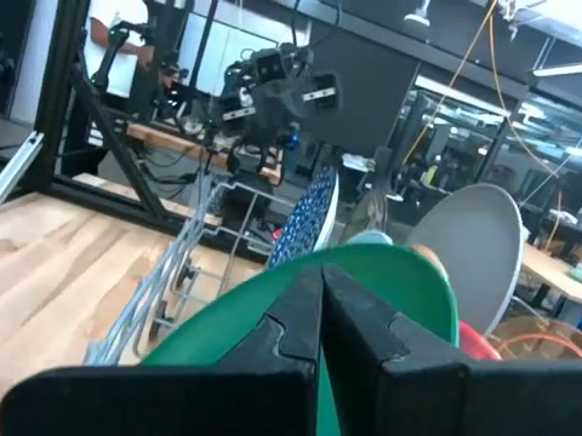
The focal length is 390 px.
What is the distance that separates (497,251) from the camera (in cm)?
43.2

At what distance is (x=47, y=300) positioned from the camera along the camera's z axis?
448 mm

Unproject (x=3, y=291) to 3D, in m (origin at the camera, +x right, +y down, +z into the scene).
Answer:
(-0.320, 0.082, 0.437)

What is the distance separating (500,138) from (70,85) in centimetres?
472.1

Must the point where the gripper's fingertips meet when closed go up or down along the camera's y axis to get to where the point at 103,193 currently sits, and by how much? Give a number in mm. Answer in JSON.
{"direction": "up", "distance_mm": 66}

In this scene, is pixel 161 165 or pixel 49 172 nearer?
pixel 49 172

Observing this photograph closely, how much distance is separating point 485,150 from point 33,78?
194.44 inches

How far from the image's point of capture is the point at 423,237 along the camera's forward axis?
60.5cm

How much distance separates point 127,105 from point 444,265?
7.005 ft

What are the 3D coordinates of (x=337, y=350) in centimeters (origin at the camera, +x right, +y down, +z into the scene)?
(1.0, 2.8, 8.3)

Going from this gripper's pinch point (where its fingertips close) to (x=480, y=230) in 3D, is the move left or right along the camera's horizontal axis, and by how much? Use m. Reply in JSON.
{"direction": "right", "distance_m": 0.222}

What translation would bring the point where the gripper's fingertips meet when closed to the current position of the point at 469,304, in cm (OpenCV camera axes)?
(18.5, 7.7, 32.2)

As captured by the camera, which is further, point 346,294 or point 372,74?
point 372,74

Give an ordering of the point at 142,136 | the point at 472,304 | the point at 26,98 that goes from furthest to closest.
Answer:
the point at 26,98
the point at 142,136
the point at 472,304

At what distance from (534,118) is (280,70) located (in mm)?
4777

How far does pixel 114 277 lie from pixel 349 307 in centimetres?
53.1

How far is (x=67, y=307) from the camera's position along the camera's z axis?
45.1 cm

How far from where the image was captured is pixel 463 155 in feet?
14.920

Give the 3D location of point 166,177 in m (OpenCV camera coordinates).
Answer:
(-0.674, -0.221, 2.143)

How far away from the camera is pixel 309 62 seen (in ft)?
2.067

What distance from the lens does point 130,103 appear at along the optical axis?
2.201m

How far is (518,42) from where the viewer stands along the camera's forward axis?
467.3cm

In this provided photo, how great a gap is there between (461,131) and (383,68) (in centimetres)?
123.9

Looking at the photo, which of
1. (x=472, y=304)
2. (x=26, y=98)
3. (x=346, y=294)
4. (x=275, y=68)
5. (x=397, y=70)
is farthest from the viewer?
(x=397, y=70)

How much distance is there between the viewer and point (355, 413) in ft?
0.232

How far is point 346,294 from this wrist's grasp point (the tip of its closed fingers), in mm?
25

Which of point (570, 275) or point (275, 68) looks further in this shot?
point (570, 275)
